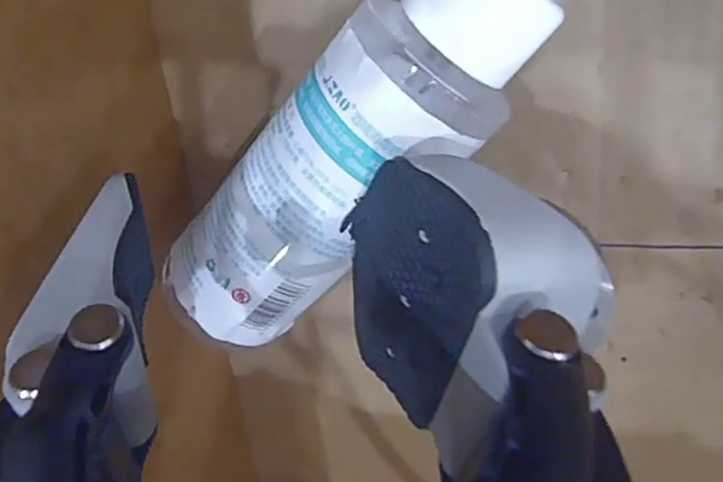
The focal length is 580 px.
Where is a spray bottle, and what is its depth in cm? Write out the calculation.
Location: (417, 74)
Edge pixels: (347, 22), (489, 137)
Size in the image = √((489 - 347)² + (137 - 22)²) = 183 px
True size ≈ 3.7 cm
Depth = focal length × true size / size in the image = 580 × 3.7 / 183 = 11.7 cm
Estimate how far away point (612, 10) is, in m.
0.122
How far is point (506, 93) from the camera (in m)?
0.137
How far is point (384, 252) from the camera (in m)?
0.105
